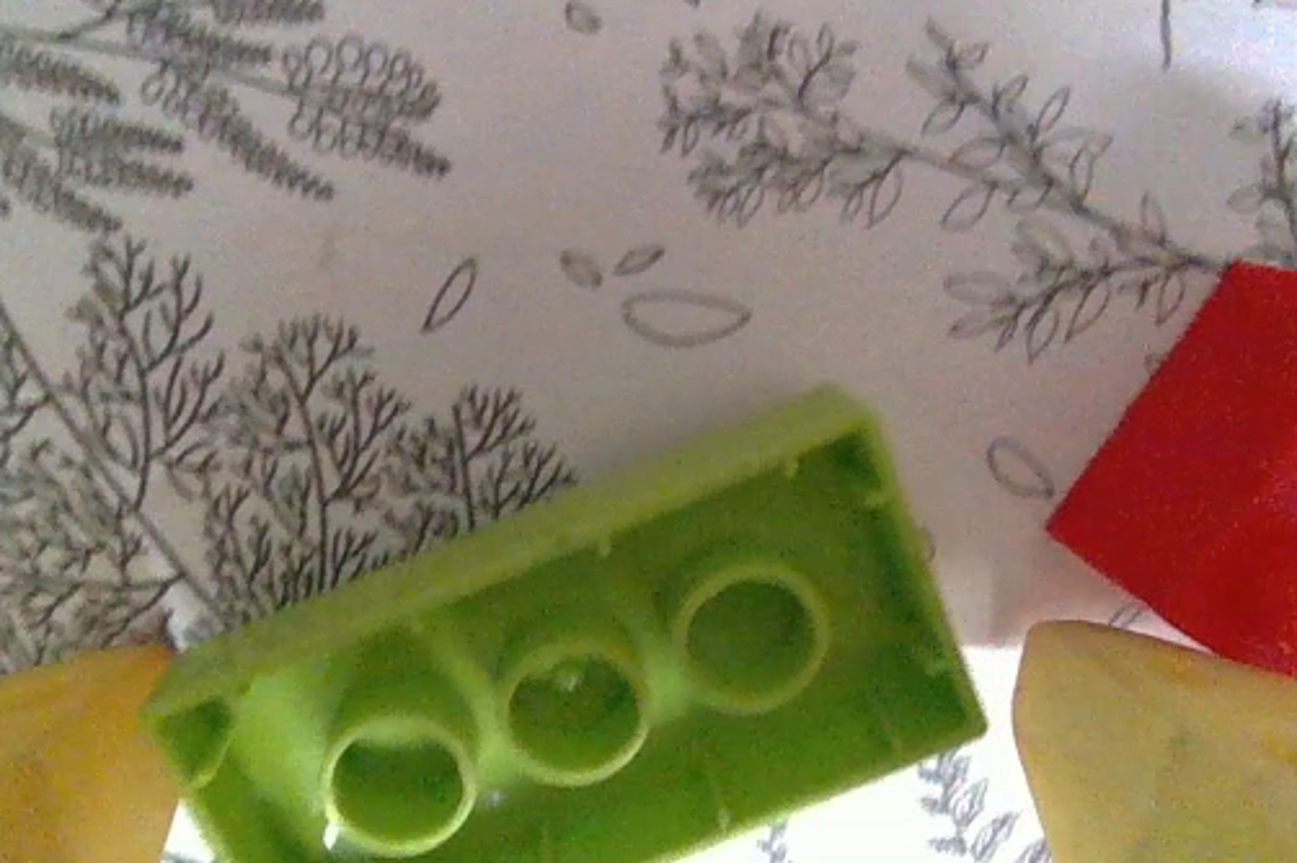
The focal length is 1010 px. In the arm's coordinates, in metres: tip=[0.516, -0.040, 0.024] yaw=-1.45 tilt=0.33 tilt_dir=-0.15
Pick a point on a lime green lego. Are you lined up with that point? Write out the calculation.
Lime green lego: at (701, 642)
Going straight down, the gripper lands at: (599, 682)
Offset right in the picture ≈ 0.009 m
Offset up in the picture ≈ 0.004 m
Picture right, in the arm's axes = (cos(yaw), sin(yaw)) = (cos(-1.45), sin(-1.45)) = (0.121, -0.993)
Picture up, in the arm's axes = (-sin(yaw), cos(yaw)) = (0.993, 0.121)
Move = offset right × picture right + offset up × picture up = 0.009 × (0.121, -0.993) + 0.004 × (0.993, 0.121) = (0.005, -0.008) m
New position = tip + move = (0.516, -0.040) + (0.005, -0.008) = (0.521, -0.048) m
Length of the move = √(0.005² + (-0.008)²) = 0.009 m
Lined up (within 0.02 m)? 0.009 < 0.02, so yes
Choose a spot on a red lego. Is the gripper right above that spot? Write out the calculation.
Red lego: at (1233, 505)
Going straight down, the gripper lands at: (599, 682)
Offset right in the picture ≈ 0.051 m
Offset up in the picture ≈ 0.019 m
Picture right, in the arm's axes = (cos(yaw), sin(yaw)) = (cos(-1.45), sin(-1.45)) = (0.121, -0.993)
Picture up, in the arm's axes = (-sin(yaw), cos(yaw)) = (0.993, 0.121)
Move = offset right × picture right + offset up × picture up = 0.051 × (0.121, -0.993) + 0.019 × (0.993, 0.121) = (0.025, -0.048) m
New position = tip + move = (0.516, -0.040) + (0.025, -0.048) = (0.541, -0.088) m
Length of the move = √(0.025² + (-0.048)²) = 0.054 m
Lined up (within 0.02 m)? 0.054 ≥ 0.02, so no
